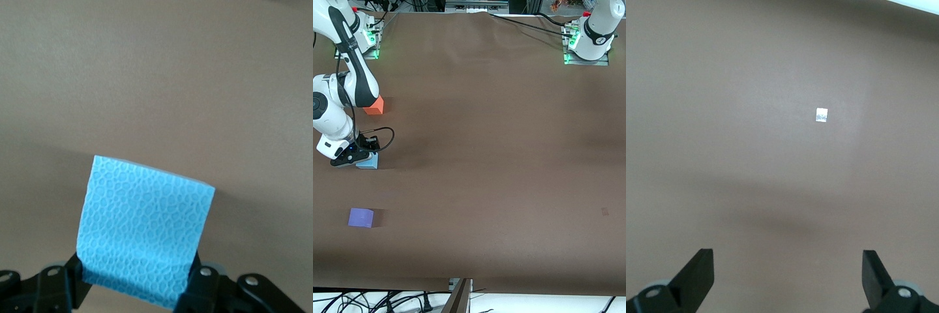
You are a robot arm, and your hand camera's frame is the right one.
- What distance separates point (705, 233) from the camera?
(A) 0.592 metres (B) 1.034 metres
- (A) 0.592 metres
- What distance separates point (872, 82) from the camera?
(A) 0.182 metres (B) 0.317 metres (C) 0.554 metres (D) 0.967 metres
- (C) 0.554 metres
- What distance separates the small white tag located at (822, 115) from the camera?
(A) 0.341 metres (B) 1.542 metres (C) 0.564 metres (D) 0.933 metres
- (C) 0.564 metres
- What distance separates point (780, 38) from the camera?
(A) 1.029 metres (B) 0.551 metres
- (B) 0.551 metres
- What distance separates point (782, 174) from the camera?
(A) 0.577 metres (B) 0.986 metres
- (A) 0.577 metres
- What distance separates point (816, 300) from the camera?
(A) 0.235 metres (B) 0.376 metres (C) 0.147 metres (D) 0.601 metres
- (D) 0.601 metres
